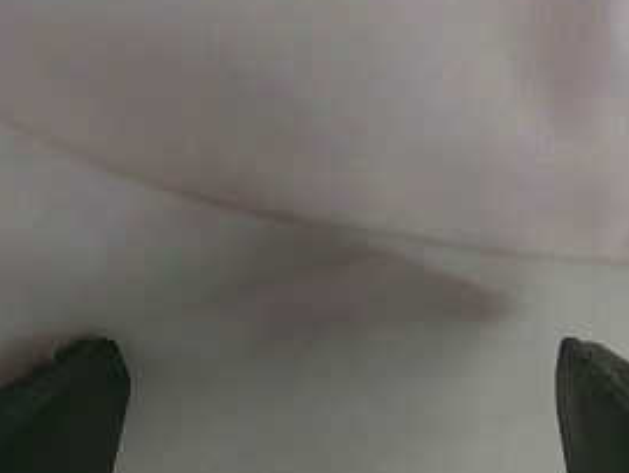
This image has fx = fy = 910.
| depth to the surface at (x=61, y=147) | 14.6 cm |
| depth of the surface at (x=259, y=418) | 16.5 cm |
| more distant of the surface at (x=101, y=122) / the surface at (x=413, y=429) | The surface at (x=413, y=429) |
| the surface at (x=523, y=31) range from camera | 15.4 cm |
| depth to the surface at (x=548, y=334) | 17.1 cm |
| the surface at (x=266, y=401) camera distance | 16.4 cm |
| distance between the surface at (x=61, y=147) and the surface at (x=101, y=122) | 0.7 cm |
